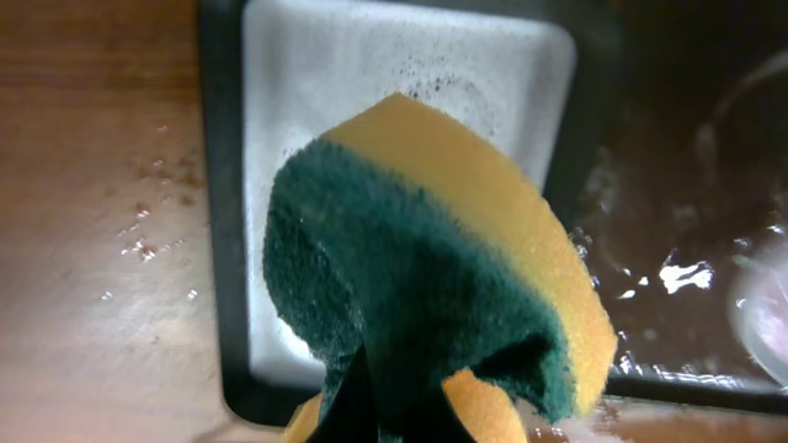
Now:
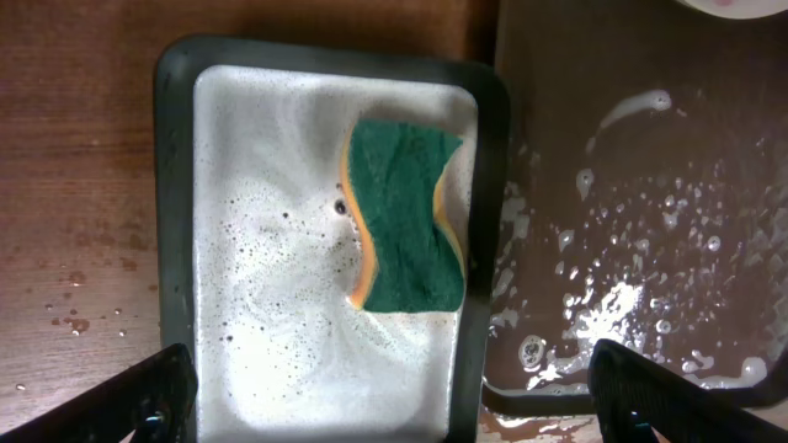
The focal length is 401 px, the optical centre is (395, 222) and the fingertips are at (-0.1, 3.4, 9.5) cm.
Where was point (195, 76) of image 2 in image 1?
[243, 4]
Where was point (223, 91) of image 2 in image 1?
[275, 21]
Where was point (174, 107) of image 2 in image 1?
[220, 41]
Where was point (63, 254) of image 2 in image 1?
[127, 184]
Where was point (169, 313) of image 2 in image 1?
[222, 251]
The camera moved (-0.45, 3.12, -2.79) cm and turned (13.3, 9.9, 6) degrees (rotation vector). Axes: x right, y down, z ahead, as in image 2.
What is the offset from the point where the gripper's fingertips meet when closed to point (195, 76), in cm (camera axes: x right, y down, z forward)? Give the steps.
Match in image 1: (243, 4)
Lens distortion: small
Corrected for the turn = (243, 4) rotated by (-13.3, -9.9, -6) degrees = (158, 120)
Shift in y = 120 - 76 = 44 px
Pixels from centre = 120 - 222 = -102 px
Depth = (focal length * move down - pixels from centre * move ahead) / shift = (401 * 3.12 - (-102) * (-2.79)) / 44 = (1251.12 - 284.58) / 44 = 966.54 / 44 = 22.0 cm
Right of the camera: about -11.2 cm
Down from the camera: about -8.0 cm
Offset = (right, down, depth) - fingertips = (-11.2, -8.0, 22.0) - (-0.1, 3.4, 9.5) = (-11.1, -11.4, 12.5) cm
If I closed now, would that point be between the fingertips? no
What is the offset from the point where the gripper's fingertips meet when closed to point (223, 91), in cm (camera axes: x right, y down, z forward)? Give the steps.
Match in image 1: (275, 21)
Lens distortion: small
Corrected for the turn = (275, 21) rotated by (-13.3, -9.9, -6) degrees = (192, 134)
Shift in y = 134 - 91 = 43 px
Pixels from centre = 134 - 222 = -88 px
Depth = (focal length * move down - pixels from centre * move ahead) / shift = (401 * 3.12 - (-88) * (-2.79)) / 43 = (1251.12 - 245.52) / 43 = 1005.6 / 43 = 23.4 cm
Right of the camera = (x - centre x) * depth / focal length = (223 - 395) * 23.4 / 401 = -10.0 cm
Down from the camera = (y - centre y) * depth / focal length = (91 - 222) * 23.4 / 401 = -7.6 cm
Offset = (right, down, depth) - fingertips = (-10.0, -7.6, 23.4) - (-0.1, 3.4, 9.5) = (-9.9, -11.0, 13.9) cm
If I closed now, would that point be between the fingertips? no
